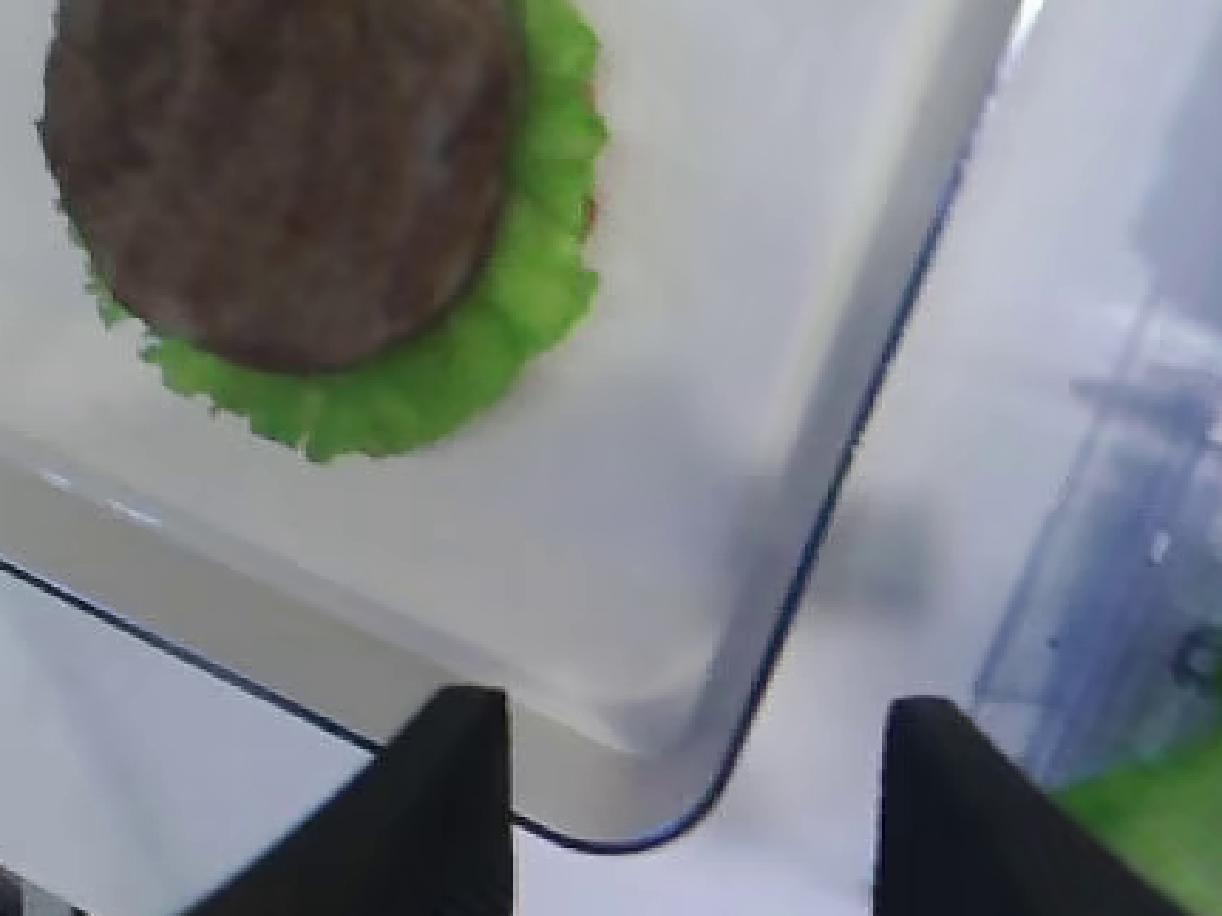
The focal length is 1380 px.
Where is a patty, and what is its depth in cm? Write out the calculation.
Location: (287, 60)
Edge pixels: (46, 68), (508, 137)
Size in pixels = √((508 − 46)² + (137 − 68)²) = 467 px
Actual size ≈ 8.5 cm
Distance = focal length × actual size / size in pixels = 1380 × 8.5 / 467 = 25.1 cm
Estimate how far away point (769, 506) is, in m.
0.266
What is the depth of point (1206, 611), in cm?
24.5
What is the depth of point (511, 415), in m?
0.280
